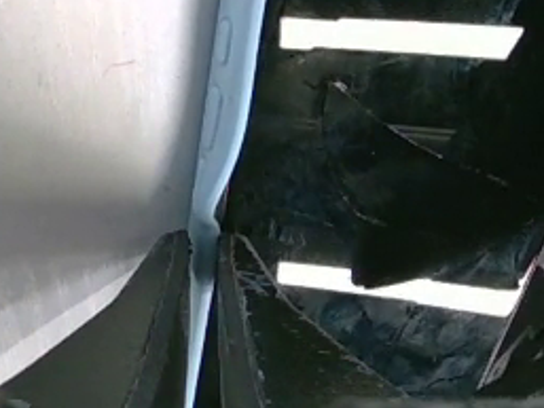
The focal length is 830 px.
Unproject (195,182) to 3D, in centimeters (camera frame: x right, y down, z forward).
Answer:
(-1.4, -0.4, 14.8)

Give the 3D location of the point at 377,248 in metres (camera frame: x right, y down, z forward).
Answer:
(0.021, 0.009, 0.170)

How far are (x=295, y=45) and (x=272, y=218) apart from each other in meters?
0.036

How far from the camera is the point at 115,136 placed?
0.127 meters

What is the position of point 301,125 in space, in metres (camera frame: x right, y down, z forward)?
(0.005, -0.014, 0.144)

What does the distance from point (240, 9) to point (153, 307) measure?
1.90 inches

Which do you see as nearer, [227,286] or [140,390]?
[140,390]

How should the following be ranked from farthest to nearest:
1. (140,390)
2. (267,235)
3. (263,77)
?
(267,235), (263,77), (140,390)

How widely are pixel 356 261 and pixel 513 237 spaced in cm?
3.5

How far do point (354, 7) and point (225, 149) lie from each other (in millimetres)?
32

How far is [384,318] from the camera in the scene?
183 millimetres

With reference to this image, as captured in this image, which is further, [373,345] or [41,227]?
[373,345]

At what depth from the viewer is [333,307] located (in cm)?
17.6

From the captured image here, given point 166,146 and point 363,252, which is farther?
point 363,252

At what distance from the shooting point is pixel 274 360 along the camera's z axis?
3.54 inches

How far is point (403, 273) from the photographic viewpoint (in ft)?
0.580

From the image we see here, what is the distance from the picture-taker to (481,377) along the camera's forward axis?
0.669ft

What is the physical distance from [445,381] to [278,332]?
0.114 metres

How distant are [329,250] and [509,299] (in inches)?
1.93

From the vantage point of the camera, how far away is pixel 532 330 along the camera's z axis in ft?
1.529

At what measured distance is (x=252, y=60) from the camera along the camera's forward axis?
0.431 feet

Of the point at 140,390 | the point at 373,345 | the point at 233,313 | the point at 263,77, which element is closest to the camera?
the point at 140,390

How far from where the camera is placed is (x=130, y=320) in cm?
10.1
